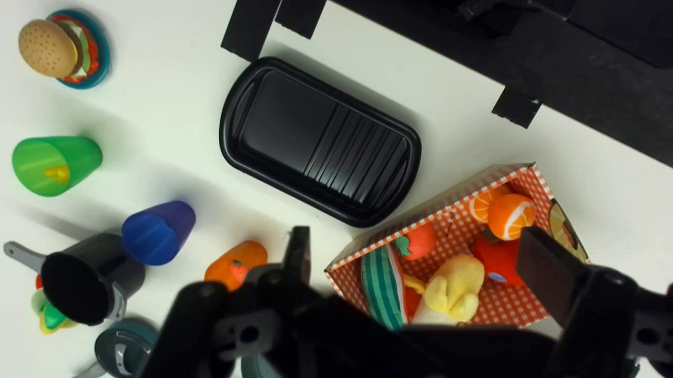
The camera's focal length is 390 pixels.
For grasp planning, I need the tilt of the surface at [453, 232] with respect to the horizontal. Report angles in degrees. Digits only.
1

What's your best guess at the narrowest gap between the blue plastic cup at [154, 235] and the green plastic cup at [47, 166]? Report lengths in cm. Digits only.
7.9

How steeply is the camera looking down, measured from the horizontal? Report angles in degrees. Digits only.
70

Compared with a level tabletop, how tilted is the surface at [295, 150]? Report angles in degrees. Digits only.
2

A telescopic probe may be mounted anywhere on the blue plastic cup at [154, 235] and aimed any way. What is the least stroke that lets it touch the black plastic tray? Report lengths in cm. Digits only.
9.8

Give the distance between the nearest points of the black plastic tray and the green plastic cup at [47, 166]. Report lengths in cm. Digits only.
18.5

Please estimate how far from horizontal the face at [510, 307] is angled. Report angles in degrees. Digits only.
74

